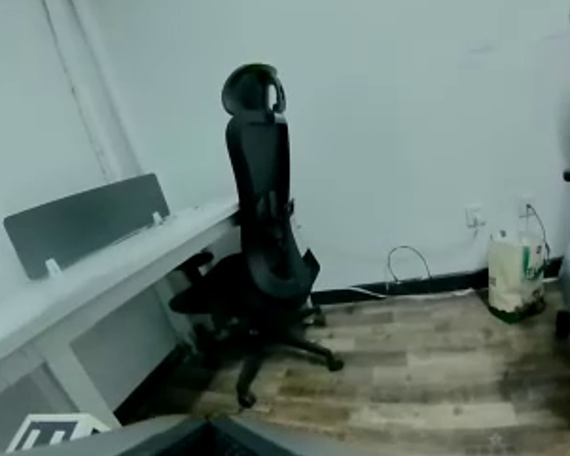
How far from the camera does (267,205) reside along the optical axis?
3.537 ft

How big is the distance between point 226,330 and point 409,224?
3.808 feet

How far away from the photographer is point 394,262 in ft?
4.840

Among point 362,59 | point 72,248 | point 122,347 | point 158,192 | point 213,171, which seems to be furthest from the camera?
point 213,171

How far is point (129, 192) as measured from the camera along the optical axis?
119.2 centimetres

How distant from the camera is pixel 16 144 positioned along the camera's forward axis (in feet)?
2.705

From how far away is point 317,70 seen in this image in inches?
51.00

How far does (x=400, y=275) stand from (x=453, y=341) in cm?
45.5

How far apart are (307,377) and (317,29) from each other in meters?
1.512

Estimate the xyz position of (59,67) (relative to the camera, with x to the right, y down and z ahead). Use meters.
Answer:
(-1.049, -0.867, 1.089)

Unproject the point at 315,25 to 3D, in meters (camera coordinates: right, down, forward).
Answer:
(0.173, -0.915, 1.232)

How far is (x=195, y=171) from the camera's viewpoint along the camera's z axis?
150.0 cm

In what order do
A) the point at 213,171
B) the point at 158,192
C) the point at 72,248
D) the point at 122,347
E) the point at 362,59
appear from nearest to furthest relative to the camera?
1. the point at 72,248
2. the point at 122,347
3. the point at 362,59
4. the point at 158,192
5. the point at 213,171

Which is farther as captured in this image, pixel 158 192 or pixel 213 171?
pixel 213 171

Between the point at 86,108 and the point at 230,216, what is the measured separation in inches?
39.09

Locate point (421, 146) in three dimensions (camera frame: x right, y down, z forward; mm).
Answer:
(616, -371, 1301)

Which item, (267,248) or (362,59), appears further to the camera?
(362,59)

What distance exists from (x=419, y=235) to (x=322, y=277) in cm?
53.4

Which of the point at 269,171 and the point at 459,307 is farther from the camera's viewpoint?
the point at 459,307

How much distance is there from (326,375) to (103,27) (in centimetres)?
216.5

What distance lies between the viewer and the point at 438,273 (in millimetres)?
1433

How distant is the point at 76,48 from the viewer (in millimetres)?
1162

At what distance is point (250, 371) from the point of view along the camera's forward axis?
111.3 centimetres
